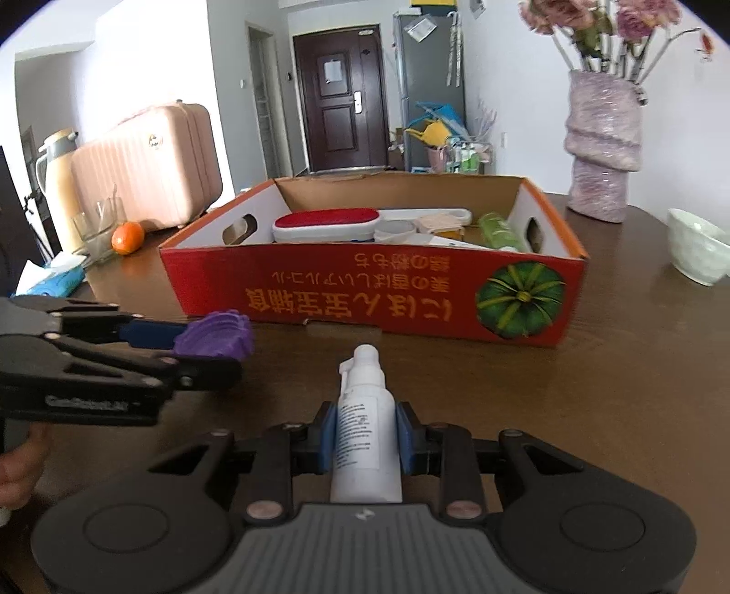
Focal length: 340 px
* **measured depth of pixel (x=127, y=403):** 10 centimetres
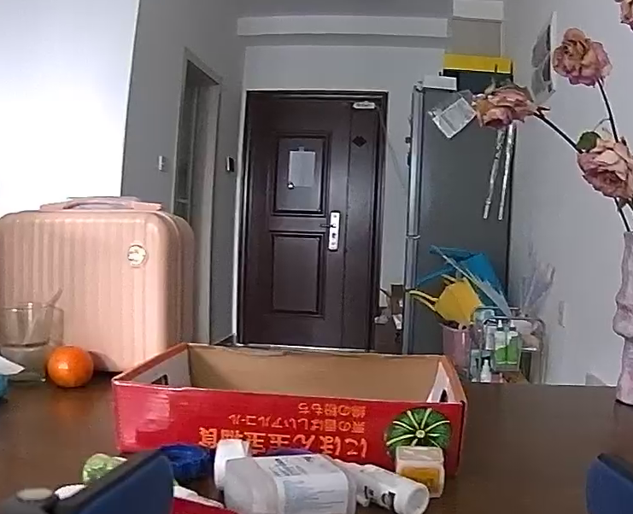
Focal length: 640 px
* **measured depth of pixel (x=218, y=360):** 80 centimetres
